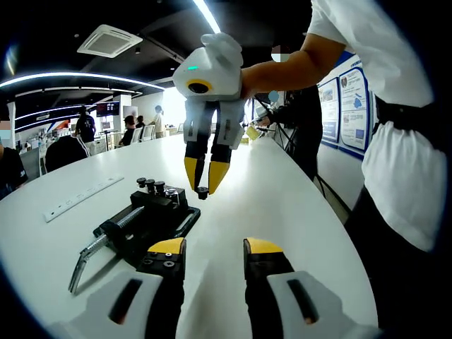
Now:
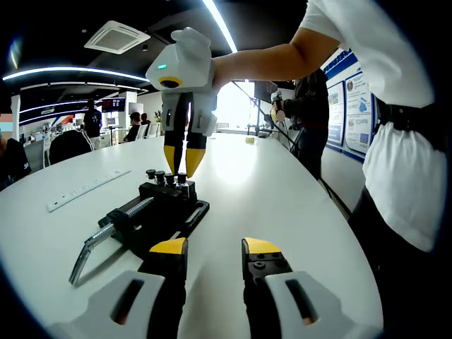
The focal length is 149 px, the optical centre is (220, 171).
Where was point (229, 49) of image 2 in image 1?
hidden
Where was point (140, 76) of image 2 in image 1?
[134, 79]
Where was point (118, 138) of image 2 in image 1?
[113, 141]
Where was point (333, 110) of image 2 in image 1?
[328, 107]
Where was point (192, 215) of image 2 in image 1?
[183, 222]
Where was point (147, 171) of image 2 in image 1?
[137, 180]
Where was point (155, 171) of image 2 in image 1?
[145, 180]
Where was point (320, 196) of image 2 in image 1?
[316, 198]
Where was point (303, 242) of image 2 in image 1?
[295, 248]
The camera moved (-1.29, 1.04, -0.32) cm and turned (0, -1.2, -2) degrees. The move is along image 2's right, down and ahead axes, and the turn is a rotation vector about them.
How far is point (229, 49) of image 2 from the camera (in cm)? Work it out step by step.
Same point in image 1: hidden, so can't triangulate
Depth ≈ 282.4 cm
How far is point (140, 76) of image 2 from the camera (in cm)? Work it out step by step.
Same point in image 1: (134, 79)
Lens distortion: too large to triangulate
Depth ≈ 377.8 cm
